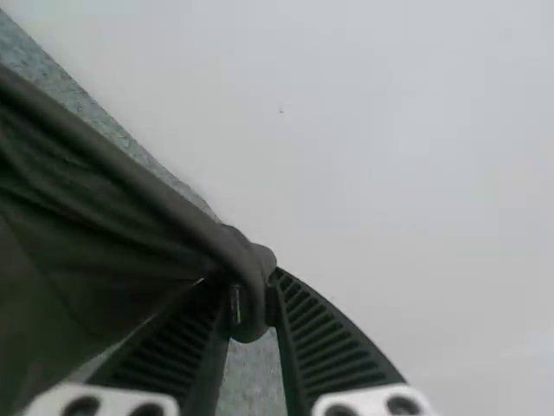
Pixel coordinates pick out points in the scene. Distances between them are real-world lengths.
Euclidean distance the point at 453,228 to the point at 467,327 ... 11.8 cm
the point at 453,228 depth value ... 33.3 cm
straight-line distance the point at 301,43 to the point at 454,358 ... 34.7 cm
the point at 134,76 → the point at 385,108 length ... 18.9 cm
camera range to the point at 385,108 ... 29.7 cm
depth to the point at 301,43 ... 28.1 cm
